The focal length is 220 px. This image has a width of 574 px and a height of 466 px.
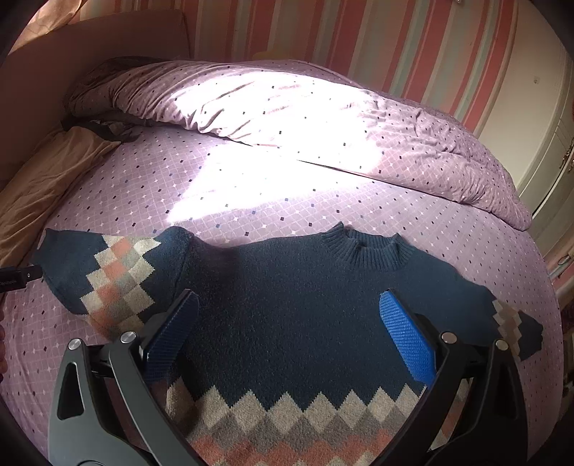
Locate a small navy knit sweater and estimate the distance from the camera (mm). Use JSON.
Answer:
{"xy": [294, 297], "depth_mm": 300}

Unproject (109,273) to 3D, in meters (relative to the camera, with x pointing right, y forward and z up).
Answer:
(-0.277, 0.257, -0.068)

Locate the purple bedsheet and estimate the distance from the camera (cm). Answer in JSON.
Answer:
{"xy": [222, 200], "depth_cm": 41.4}

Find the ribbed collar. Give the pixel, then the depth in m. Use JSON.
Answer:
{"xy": [365, 247], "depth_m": 0.383}

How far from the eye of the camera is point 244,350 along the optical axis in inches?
9.33

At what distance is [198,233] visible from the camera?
1.174 ft

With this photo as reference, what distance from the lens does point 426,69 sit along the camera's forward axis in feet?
3.024

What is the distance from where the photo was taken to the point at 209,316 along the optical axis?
0.250 m

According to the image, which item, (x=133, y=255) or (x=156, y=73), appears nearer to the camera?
(x=133, y=255)

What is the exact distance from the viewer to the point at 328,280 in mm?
326

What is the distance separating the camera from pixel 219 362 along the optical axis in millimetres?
220

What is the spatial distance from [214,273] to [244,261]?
0.186 ft

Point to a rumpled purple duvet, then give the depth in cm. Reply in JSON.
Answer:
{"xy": [294, 111], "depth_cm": 48.9}

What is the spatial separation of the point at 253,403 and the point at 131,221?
0.366m

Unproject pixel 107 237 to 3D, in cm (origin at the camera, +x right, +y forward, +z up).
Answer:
(-32.0, 29.8, -1.4)

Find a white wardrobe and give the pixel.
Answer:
[553,143]

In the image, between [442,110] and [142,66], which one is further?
[442,110]

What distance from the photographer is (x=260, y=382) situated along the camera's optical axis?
0.701ft

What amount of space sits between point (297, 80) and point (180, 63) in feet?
1.326

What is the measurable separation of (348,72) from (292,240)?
1289 millimetres

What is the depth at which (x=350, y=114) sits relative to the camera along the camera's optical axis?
1.696 ft

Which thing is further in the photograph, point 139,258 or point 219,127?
point 219,127
